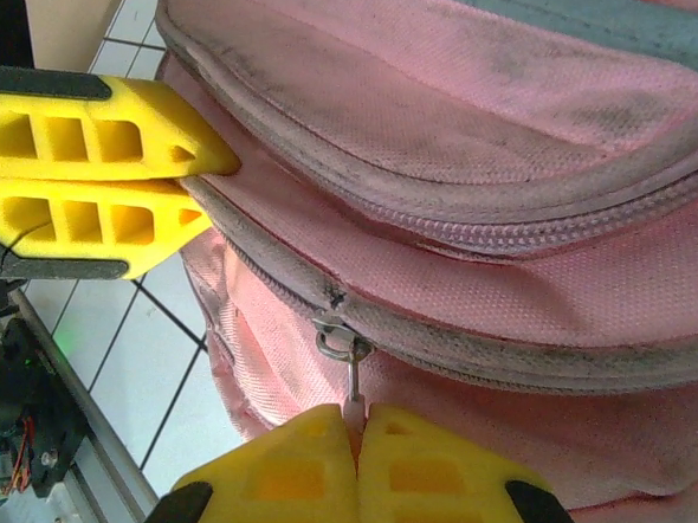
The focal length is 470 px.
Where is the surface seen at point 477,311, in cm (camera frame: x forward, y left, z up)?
(7.6, -2.1, -0.8)

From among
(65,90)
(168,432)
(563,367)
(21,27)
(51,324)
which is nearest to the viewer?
(563,367)

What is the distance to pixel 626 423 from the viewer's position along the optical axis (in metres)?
0.08

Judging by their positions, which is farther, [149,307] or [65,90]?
[149,307]

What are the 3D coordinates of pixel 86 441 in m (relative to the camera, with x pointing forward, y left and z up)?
(0.365, 0.207, -0.143)

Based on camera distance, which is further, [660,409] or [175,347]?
[175,347]

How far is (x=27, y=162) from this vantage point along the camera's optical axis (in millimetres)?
110

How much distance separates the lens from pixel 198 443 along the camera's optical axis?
29.6cm

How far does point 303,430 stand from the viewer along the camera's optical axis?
79mm

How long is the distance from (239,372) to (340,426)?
73 mm

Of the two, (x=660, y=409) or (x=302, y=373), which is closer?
(x=660, y=409)

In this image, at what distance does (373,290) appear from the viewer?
8.5 centimetres

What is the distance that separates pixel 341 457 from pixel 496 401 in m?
0.03

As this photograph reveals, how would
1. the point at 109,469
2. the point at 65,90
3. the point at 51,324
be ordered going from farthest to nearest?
the point at 51,324 → the point at 109,469 → the point at 65,90

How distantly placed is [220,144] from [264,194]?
0.02 m

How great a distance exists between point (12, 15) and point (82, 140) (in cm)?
6.7

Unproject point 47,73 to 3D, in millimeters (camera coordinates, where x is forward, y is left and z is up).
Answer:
(109, 71, 44)

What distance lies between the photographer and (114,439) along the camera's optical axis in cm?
34.5

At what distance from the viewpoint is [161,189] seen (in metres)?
0.12

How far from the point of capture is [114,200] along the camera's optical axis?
0.12 metres

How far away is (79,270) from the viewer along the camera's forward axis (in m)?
0.12

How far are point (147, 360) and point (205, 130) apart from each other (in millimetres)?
276
